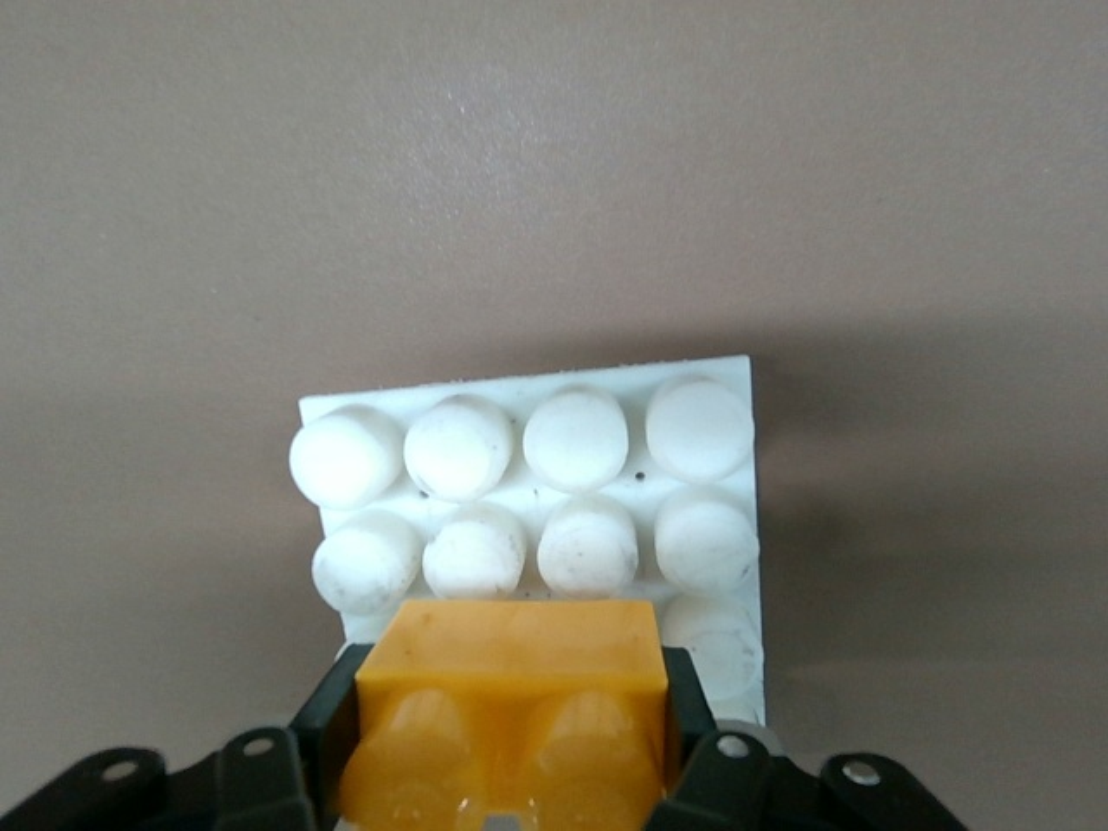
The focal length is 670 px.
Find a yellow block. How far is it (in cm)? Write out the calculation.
Position in the image: (506, 708)
Endpoints: (362, 715), (663, 715)
Apparent size = 663 - 362 = 301 px
Actual size ~ 6.1 cm
Depth = focal length * actual size / apparent size = 670 * 6.1 / 301 = 13.6 cm
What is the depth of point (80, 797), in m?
0.097
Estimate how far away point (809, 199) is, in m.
0.175
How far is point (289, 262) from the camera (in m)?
0.189
